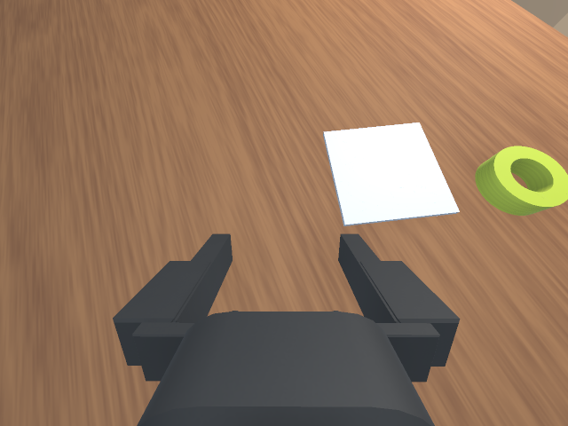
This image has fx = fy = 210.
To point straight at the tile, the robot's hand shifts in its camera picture up.
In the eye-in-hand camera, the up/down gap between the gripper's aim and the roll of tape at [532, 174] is 50 mm up.
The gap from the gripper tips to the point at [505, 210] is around 190 mm.
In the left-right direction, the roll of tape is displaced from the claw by 216 mm right.
